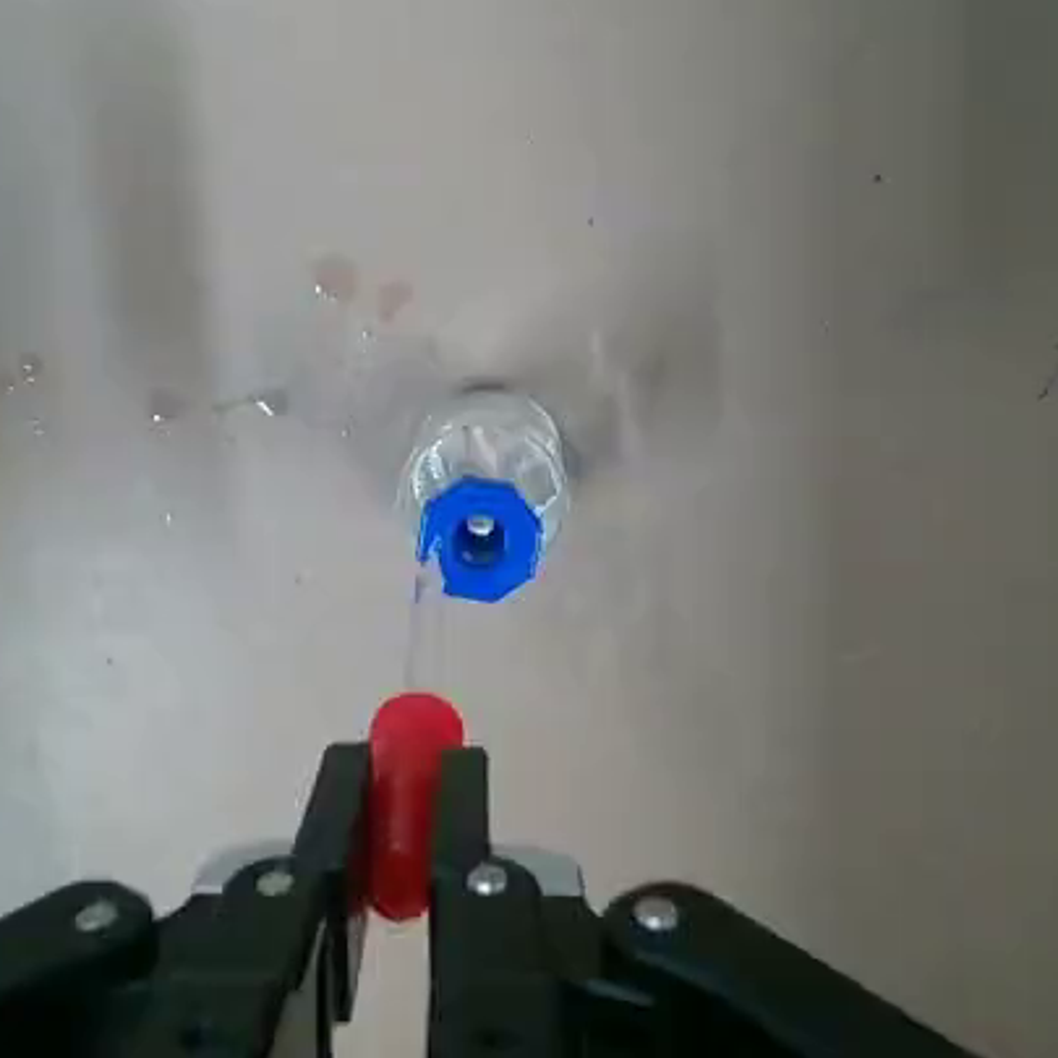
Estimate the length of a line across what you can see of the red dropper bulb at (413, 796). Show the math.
True size ≈ 3.4 cm
Endpoints: (409, 921), (418, 694)
Size in pixels = sqrt((418 - 409)^2 + (921 - 694)^2) = 227 px
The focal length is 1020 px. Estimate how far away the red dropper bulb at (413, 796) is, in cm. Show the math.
Distance from the camera = focal length * true size / size in pixels = 1020 * 3.4 / 227 = 15.3 cm
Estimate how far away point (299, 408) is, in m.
0.394
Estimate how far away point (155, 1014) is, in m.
0.081
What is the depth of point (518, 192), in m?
0.371
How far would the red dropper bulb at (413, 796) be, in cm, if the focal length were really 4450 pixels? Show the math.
Distance from the camera = focal length * true size / size in pixels = 4450 * 3.4 / 227 = 66.7 cm
